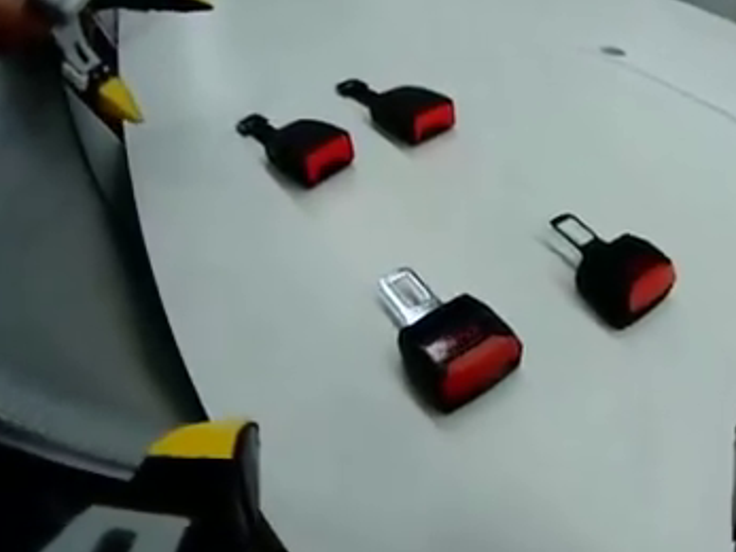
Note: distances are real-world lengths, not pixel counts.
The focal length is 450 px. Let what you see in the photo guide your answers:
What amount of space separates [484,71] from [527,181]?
0.21m

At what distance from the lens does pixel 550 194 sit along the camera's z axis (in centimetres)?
30.8

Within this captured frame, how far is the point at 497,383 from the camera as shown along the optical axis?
0.715 feet

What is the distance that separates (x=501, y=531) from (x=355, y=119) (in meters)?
0.36

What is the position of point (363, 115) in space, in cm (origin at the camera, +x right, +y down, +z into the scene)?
(-0.8, -15.2, 41.3)

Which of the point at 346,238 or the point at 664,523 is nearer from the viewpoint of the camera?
the point at 664,523

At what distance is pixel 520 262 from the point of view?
0.27 meters

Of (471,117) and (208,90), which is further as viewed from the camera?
(208,90)

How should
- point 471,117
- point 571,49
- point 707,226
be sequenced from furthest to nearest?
point 571,49 → point 471,117 → point 707,226

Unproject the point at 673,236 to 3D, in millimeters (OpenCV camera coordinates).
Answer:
(215, -25, 265)

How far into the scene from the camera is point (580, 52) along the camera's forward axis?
496 mm

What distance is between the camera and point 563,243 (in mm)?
276

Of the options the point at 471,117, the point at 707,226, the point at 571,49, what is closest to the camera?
the point at 707,226

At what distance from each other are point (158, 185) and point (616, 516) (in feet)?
1.37

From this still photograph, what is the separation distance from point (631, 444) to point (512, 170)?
0.23m

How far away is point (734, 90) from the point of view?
416 millimetres

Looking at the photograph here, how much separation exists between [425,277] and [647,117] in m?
0.31

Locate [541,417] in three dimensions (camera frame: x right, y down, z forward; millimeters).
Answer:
(82, 72, 203)

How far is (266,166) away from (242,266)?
0.12 m

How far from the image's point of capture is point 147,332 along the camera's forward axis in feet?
0.94

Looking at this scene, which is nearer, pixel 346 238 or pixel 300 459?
pixel 300 459

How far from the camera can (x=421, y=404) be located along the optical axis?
8.59 inches

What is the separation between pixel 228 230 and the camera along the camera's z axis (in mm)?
323
